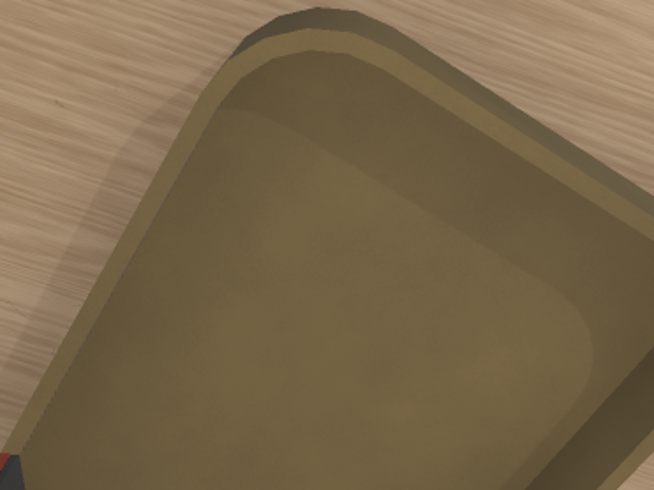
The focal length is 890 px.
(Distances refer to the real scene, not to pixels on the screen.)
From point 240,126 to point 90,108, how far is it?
42 millimetres

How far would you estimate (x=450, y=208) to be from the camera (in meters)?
0.251

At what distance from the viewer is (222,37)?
0.239 metres

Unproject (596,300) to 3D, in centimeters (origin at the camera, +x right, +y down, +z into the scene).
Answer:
(8.0, 1.6, 26.0)

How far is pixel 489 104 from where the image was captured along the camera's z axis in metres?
0.219

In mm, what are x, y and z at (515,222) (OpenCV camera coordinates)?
(54, -6, 251)

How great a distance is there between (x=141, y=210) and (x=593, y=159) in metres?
0.121

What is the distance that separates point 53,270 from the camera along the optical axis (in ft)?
0.884

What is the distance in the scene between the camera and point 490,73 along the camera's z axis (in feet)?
0.781

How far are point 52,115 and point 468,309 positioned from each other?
0.132m

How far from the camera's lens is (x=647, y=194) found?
245 mm

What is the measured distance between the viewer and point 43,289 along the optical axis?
27.2cm

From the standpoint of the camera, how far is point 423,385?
0.901 ft
